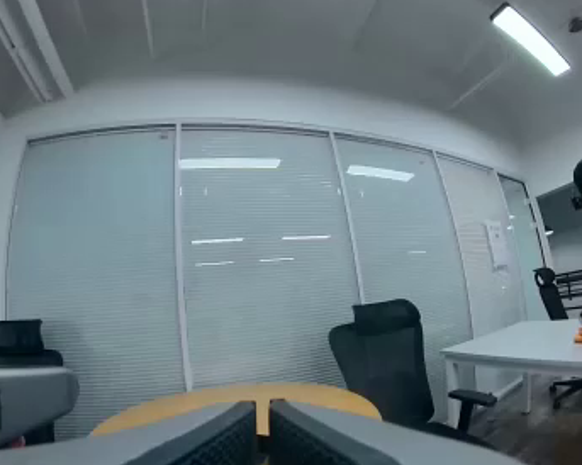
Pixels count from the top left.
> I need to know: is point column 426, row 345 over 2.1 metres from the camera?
no
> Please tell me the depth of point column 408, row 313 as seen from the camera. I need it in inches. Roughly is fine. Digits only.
43
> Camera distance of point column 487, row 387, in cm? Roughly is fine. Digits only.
168
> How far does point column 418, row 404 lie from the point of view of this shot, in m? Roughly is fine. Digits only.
0.98
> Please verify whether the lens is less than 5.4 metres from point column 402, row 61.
yes
